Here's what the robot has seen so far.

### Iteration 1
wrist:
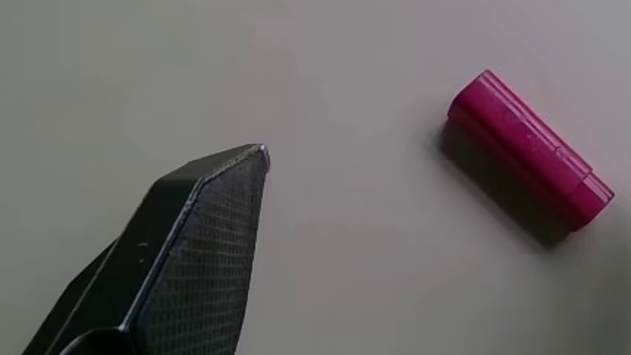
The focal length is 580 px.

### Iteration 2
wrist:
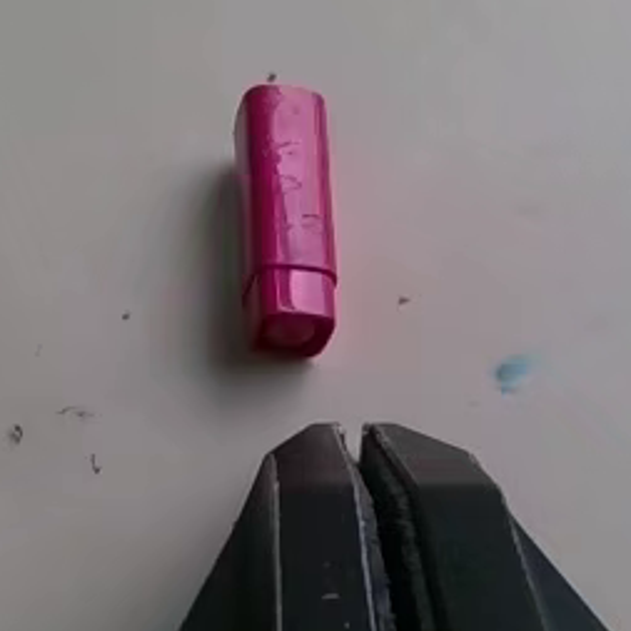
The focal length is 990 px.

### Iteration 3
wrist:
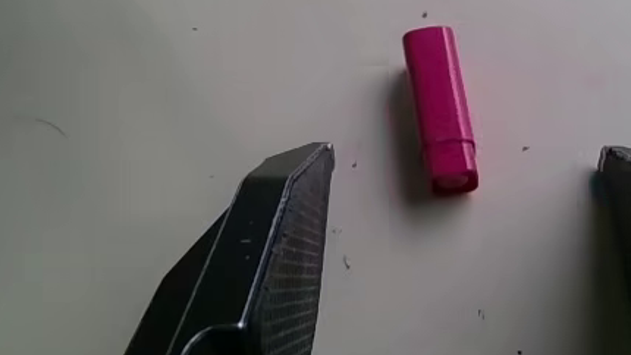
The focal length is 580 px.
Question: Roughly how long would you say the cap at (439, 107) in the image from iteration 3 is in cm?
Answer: about 3.1 cm

